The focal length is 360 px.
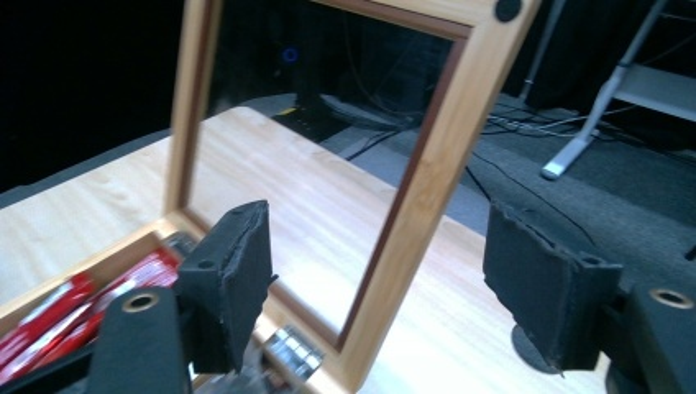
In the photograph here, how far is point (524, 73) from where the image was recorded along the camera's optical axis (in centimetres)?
190.5

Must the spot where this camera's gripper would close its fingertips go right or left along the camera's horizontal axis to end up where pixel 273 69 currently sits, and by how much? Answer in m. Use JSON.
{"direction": "left", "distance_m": 0.058}

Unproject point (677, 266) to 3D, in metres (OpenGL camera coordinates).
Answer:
(1.096, -0.233, -1.179)

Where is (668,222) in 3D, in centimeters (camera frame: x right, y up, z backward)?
(120.5, -9.6, -132.8)

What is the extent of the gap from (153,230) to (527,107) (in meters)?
2.037

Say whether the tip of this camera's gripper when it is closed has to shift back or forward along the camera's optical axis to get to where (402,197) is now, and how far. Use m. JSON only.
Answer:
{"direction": "forward", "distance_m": 0.069}

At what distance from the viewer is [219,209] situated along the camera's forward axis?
0.288m

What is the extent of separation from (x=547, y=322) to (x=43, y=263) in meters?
0.467

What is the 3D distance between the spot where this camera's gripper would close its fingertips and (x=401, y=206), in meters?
0.071

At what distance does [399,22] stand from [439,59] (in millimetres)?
27

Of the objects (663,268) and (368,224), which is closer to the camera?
(368,224)

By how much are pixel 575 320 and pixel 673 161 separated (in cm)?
210.6

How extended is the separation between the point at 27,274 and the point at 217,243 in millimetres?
414

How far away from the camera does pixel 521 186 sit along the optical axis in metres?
1.462

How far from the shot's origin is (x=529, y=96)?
1.903 meters

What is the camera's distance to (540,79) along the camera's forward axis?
1.829m

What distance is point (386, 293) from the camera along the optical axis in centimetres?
19.5

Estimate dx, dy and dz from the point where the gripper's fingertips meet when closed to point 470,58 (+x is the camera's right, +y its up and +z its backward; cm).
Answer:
(4.4, 6.6, -4.0)

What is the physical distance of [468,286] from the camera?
362mm

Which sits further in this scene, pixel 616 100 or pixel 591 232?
pixel 616 100

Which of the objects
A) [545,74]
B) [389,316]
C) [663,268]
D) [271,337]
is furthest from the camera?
[545,74]

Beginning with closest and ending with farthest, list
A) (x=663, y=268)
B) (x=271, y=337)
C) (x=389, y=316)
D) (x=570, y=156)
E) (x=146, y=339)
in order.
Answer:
1. (x=146, y=339)
2. (x=389, y=316)
3. (x=271, y=337)
4. (x=663, y=268)
5. (x=570, y=156)

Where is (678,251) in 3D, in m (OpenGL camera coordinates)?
(1.145, -0.191, -1.225)

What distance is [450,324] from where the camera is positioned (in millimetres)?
331

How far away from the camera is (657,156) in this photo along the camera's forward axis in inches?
64.07

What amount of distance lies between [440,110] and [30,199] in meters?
0.517

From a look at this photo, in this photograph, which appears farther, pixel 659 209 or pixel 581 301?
pixel 659 209
